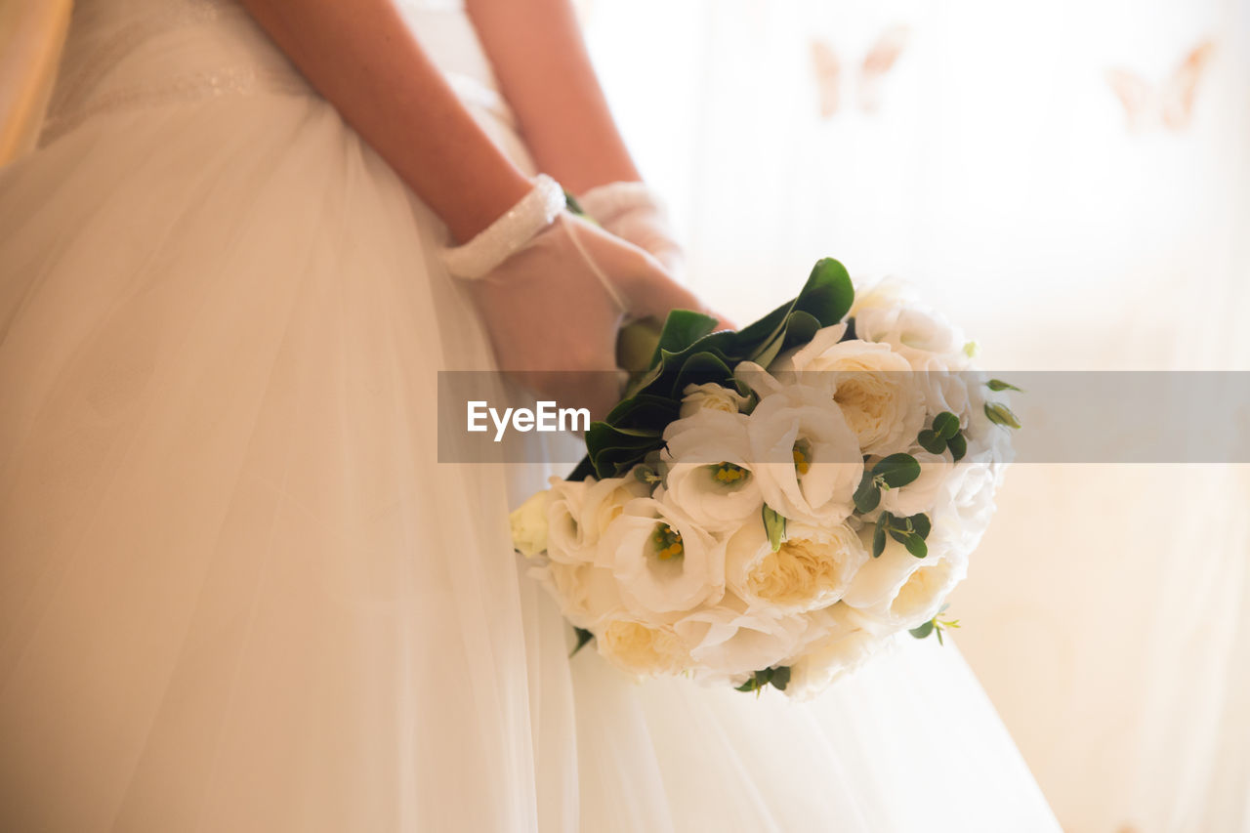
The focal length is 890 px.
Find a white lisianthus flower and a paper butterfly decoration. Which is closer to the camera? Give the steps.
White lisianthus flower: pixel (864, 388), depth ≈ 39.5 cm
Paper butterfly decoration: pixel (1161, 95), depth ≈ 83.7 cm
Compare the depths: 39.5 < 83.7
Closer to the camera: white lisianthus flower
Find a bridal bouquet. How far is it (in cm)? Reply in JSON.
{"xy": [777, 491], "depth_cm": 37.6}
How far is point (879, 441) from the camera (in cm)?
39.5
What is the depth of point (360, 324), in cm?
45.2
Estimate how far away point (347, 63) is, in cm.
50.4
